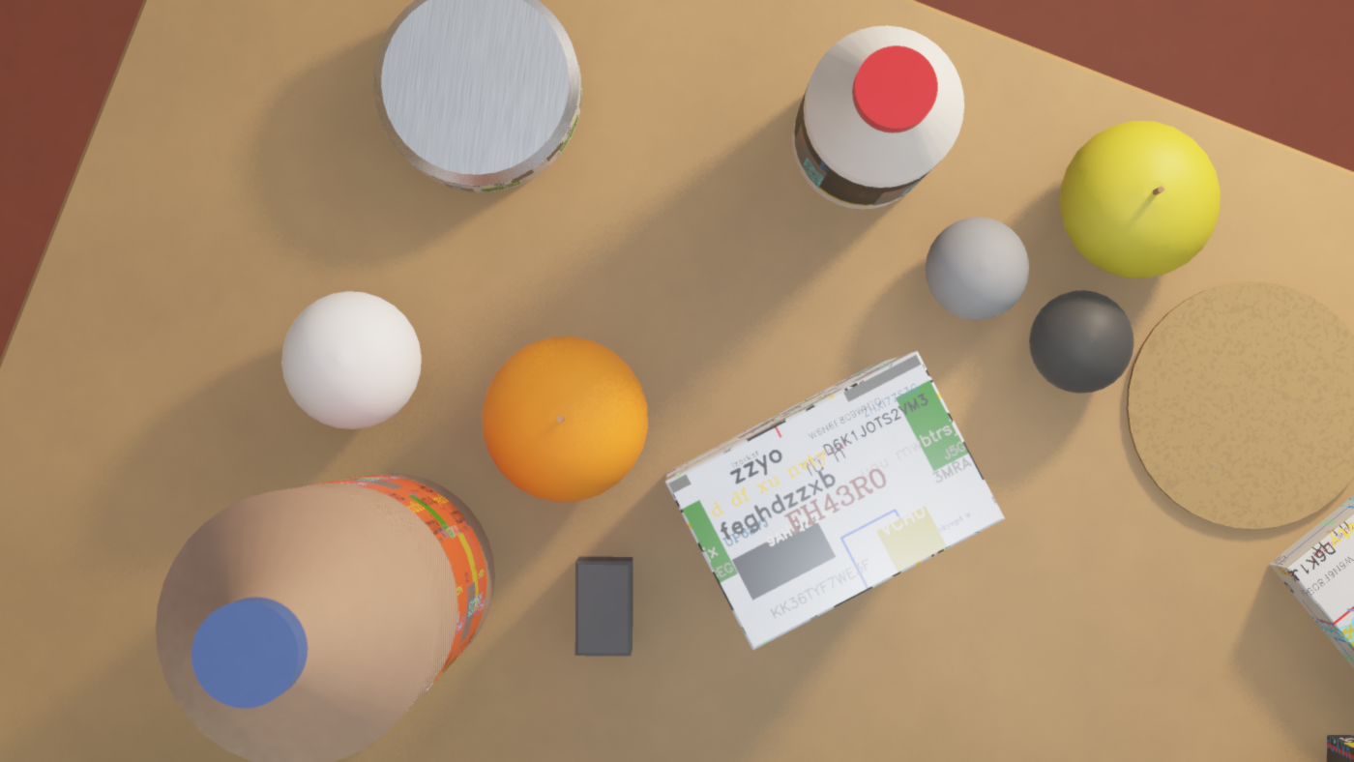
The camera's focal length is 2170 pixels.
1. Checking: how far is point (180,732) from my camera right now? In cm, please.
Its depth is about 91.9 cm.
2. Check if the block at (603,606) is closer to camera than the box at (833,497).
No
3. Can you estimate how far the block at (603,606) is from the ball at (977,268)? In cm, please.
approx 20.5 cm
